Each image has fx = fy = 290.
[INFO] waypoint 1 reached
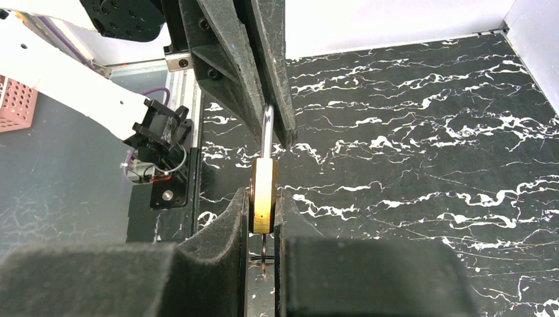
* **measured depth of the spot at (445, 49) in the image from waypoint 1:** 65.3 centimetres.
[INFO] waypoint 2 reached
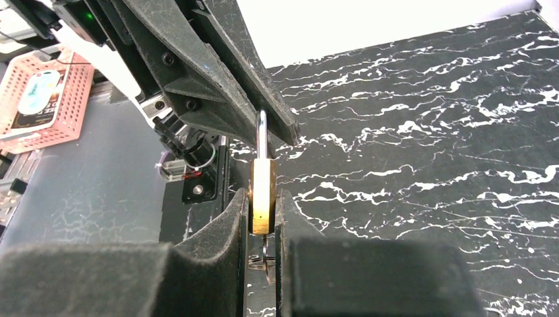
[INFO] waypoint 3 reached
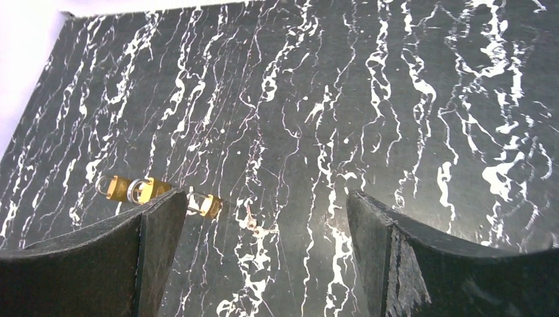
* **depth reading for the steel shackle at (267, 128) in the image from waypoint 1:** 13.1 centimetres.
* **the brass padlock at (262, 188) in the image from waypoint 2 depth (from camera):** 12.0 centimetres.
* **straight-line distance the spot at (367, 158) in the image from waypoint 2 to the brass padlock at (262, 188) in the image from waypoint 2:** 43.4 centimetres.
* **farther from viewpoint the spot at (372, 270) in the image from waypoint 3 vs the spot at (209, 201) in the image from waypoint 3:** The spot at (209, 201) in the image from waypoint 3.
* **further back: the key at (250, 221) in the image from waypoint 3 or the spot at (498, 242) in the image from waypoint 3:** The key at (250, 221) in the image from waypoint 3.
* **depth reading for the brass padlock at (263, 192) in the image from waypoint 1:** 12.0 centimetres.
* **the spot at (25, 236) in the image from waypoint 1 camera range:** 53.0 centimetres.
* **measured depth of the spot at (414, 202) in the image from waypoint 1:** 49.2 centimetres.
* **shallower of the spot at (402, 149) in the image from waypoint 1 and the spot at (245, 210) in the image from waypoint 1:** The spot at (245, 210) in the image from waypoint 1.
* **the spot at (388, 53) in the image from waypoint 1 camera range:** 66.3 centimetres.
